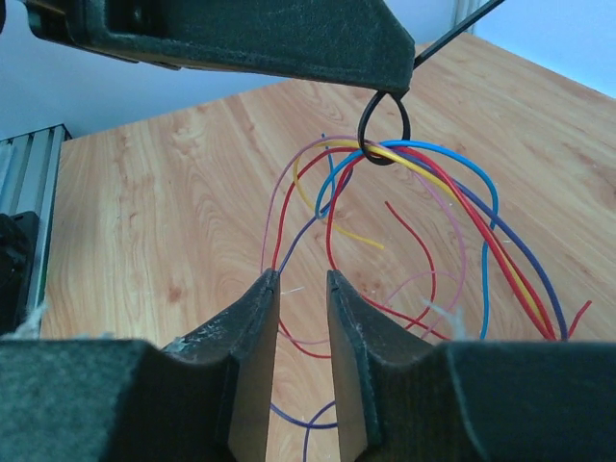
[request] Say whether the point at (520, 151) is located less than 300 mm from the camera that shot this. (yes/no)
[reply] no
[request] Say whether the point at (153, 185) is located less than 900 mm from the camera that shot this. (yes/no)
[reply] yes
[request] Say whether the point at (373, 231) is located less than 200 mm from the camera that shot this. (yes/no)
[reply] no
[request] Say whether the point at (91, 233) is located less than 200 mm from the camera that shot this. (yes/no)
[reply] no
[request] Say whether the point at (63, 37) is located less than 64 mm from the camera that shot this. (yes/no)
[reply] no
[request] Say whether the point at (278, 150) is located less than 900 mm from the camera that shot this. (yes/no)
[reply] yes
